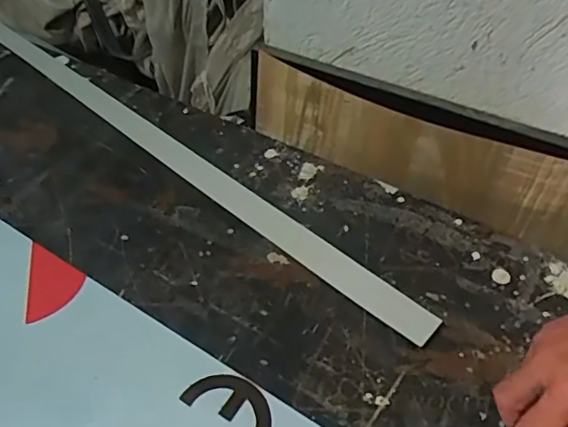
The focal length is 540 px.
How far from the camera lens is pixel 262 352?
1.603ft

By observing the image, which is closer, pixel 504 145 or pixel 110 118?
pixel 504 145

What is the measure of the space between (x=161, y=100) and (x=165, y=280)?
0.301 m

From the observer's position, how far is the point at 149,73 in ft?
3.432

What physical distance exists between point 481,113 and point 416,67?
0.089 m

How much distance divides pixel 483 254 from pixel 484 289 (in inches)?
1.60

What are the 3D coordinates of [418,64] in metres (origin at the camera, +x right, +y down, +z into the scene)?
(0.152, -0.168, 0.620)

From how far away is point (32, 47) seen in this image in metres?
0.855

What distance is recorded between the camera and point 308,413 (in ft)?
1.480

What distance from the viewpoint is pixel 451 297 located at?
0.518m

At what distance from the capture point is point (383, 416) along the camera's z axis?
449 mm

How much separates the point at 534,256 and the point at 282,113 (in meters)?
0.351

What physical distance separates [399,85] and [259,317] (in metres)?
0.326

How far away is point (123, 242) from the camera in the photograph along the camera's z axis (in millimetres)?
579

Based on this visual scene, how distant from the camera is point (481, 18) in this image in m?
0.552

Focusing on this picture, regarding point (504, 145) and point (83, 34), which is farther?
point (83, 34)

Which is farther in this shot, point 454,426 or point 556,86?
point 556,86

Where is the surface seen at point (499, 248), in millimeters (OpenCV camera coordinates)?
(219, 36, 552)

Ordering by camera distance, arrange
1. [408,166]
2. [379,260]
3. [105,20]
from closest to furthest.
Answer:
[379,260] → [408,166] → [105,20]

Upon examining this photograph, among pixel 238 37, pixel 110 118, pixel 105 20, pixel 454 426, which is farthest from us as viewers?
pixel 105 20

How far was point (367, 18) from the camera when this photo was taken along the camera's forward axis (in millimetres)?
611

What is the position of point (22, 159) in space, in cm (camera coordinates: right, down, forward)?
(-33.2, -6.9, 67.4)

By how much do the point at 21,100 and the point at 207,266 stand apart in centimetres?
42.0
